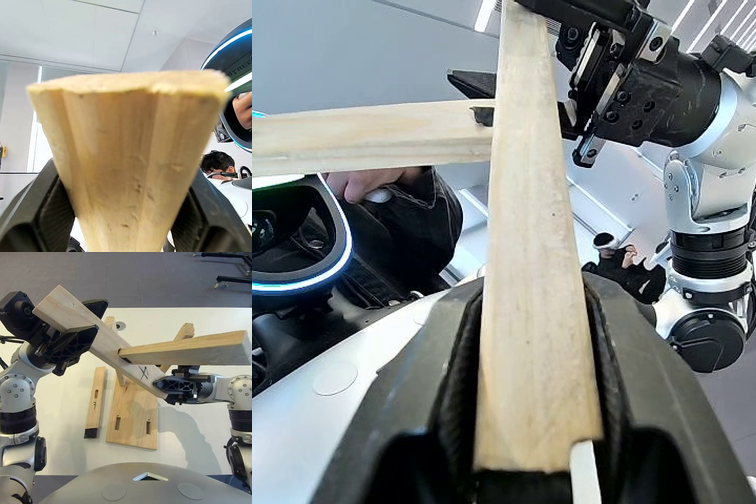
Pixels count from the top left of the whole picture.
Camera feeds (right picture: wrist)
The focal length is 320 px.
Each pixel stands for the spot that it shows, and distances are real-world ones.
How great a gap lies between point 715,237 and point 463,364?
279 millimetres

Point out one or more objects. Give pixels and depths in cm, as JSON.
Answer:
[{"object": "crossbar", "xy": [337, 135], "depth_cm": 15.0}, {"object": "leg", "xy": [532, 262], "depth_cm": 7.6}]

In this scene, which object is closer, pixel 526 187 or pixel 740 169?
pixel 526 187

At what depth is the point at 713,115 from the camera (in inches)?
7.62

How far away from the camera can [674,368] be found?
5.8 centimetres

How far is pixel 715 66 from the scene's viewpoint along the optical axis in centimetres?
18.2

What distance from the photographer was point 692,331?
0.285m

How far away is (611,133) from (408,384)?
0.174m

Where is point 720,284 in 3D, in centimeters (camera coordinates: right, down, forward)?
(19.8, 3.0, 27.7)

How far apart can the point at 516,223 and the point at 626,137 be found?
14.0cm

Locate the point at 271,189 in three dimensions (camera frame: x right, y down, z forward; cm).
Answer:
(-15.7, -4.2, 23.2)

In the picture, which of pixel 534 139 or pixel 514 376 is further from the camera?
pixel 534 139

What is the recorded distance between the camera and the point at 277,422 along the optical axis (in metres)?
0.151

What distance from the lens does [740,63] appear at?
0.601 ft

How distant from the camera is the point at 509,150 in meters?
0.100

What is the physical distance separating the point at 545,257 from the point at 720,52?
0.194 metres

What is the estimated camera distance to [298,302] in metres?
0.214

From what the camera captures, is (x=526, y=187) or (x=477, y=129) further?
(x=477, y=129)
